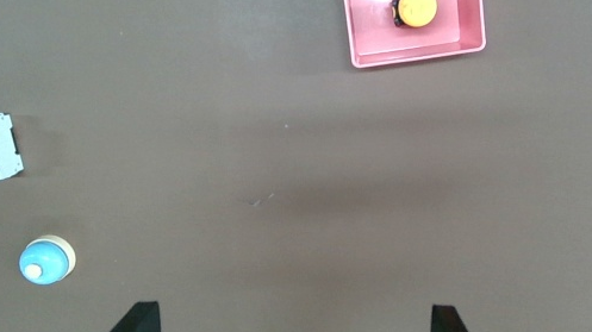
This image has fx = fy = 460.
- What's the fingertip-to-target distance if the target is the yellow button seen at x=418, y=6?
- 38.5 cm
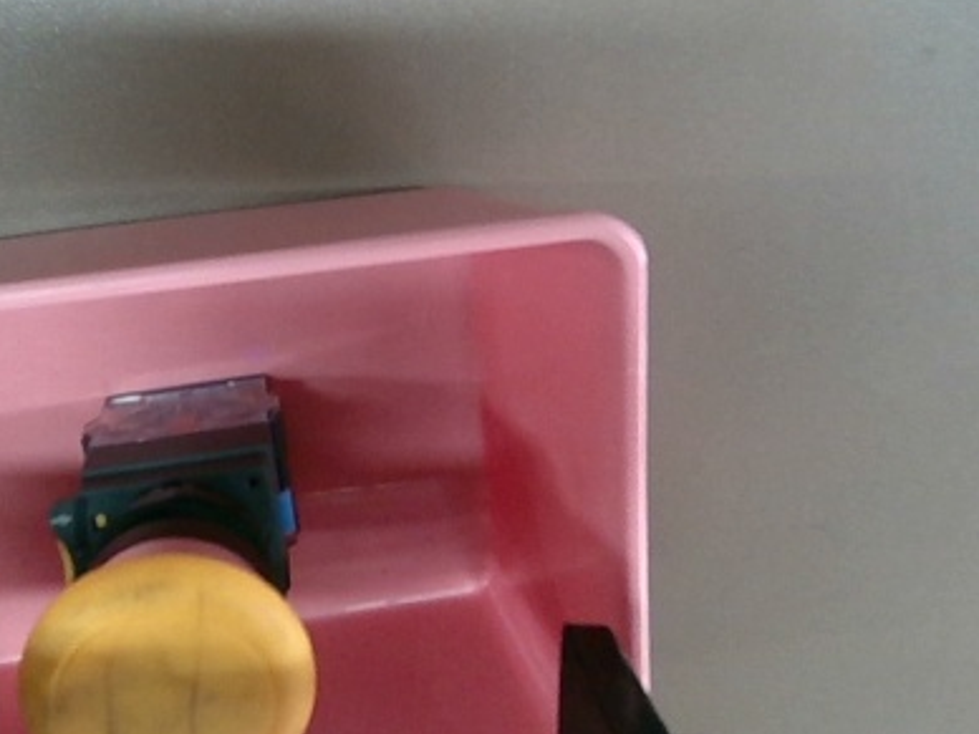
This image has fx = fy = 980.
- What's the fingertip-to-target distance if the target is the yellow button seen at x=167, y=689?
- 4.2 cm
